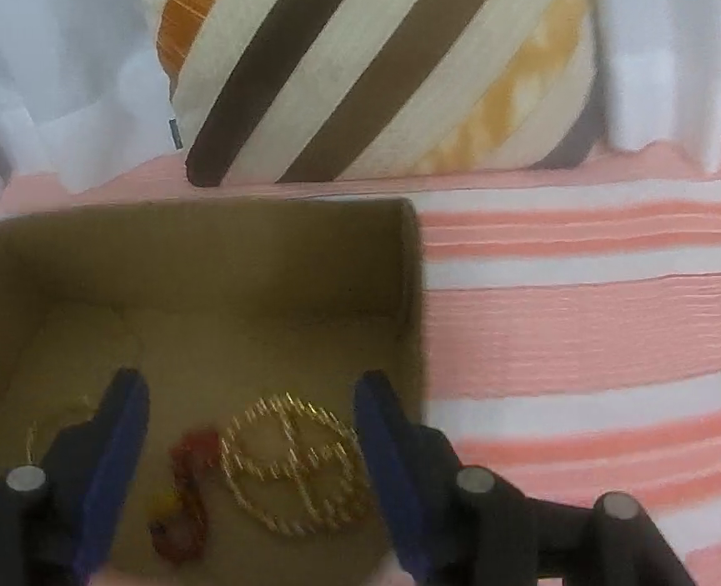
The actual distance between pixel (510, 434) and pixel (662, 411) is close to 10 cm.
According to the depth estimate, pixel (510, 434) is 27 cm from the camera.
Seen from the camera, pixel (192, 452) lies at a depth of 27 cm.
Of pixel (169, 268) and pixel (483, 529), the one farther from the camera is pixel (169, 268).
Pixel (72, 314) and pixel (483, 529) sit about 37 cm from each other.
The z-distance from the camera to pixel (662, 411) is 26 cm.
